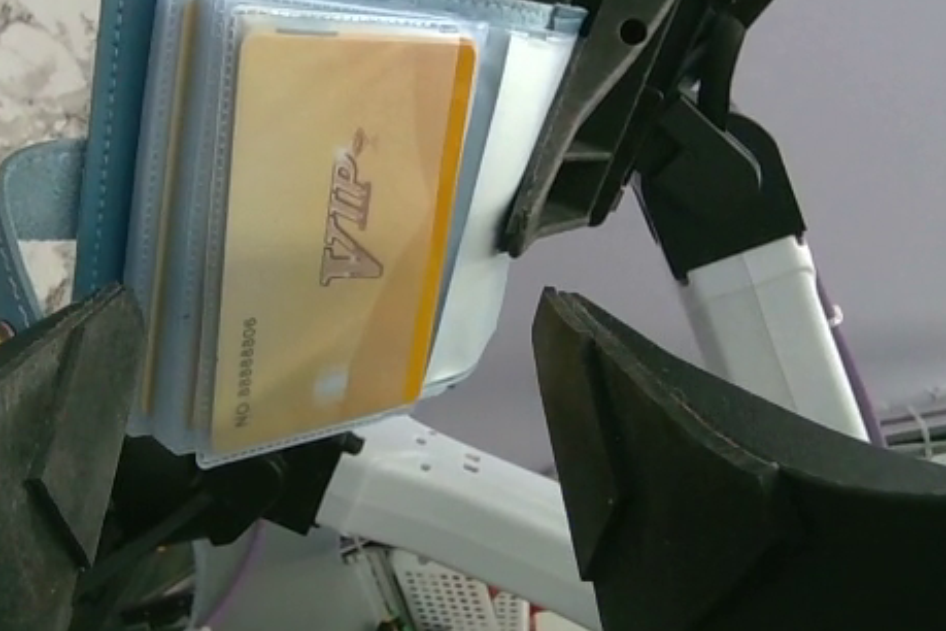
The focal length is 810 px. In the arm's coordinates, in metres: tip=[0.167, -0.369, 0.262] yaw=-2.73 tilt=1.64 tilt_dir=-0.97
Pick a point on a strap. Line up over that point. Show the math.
Strap: pixel (31, 203)
Spot straight below the gripper: (208, 343)
Error right in the picture ≈ -0.033 m
Error up in the picture ≈ 0.013 m
Picture right, in the arm's axes = (cos(yaw), sin(yaw)) = (cos(-2.73), sin(-2.73)) = (-0.916, -0.400)
Picture up, in the arm's axes = (-sin(yaw), cos(yaw)) = (0.400, -0.916)
Move = error right × picture right + error up × picture up = -0.033 × (-0.916, -0.400) + 0.013 × (0.400, -0.916) = (0.035, 0.001) m
New position = tip + move = (0.167, -0.369) + (0.035, 0.001) = (0.202, -0.368) m
Distance to move = √(0.035² + 0.001²) = 0.035 m
Lined up before moving (within 0.02 m)? 0.035 ≥ 0.02, so no
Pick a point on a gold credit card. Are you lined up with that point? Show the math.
Gold credit card: pixel (349, 114)
Spot straight below the gripper: (208, 343)
Error right in the picture ≈ -0.023 m, after correcting for the viewing angle (in raw pixels, the point is right of the landing spot)
Error up in the picture ≈ 0.027 m
Picture right, in the arm's axes = (cos(yaw), sin(yaw)) = (cos(-2.73), sin(-2.73)) = (-0.916, -0.400)
Picture up, in the arm's axes = (-sin(yaw), cos(yaw)) = (0.400, -0.916)
Move = error right × picture right + error up × picture up = -0.023 × (-0.916, -0.400) + 0.027 × (0.400, -0.916) = (0.032, -0.016) m
New position = tip + move = (0.167, -0.369) + (0.032, -0.016) = (0.199, -0.385) m
Distance to move = √(0.032² + (-0.016)²) = 0.036 m
Lined up (within 0.02 m)? 0.036 ≥ 0.02, so no
